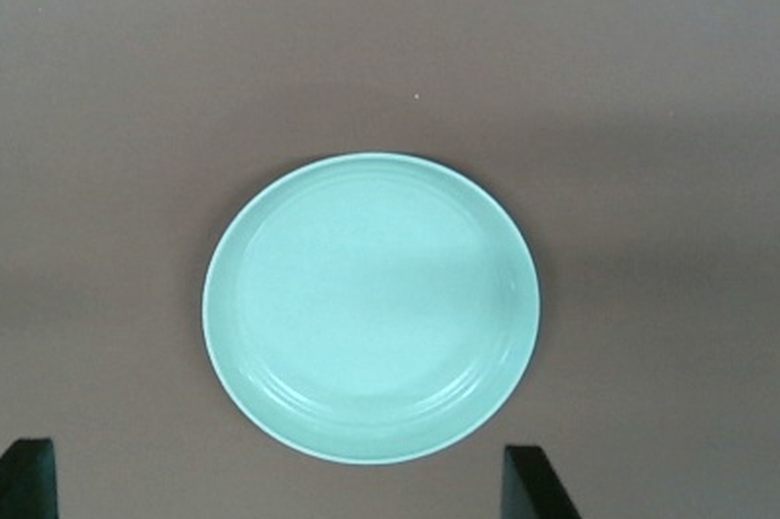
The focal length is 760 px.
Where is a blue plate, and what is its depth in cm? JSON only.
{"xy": [374, 303], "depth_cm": 46.9}
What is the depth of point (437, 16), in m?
0.429
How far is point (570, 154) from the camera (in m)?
0.448
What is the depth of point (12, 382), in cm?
48.9
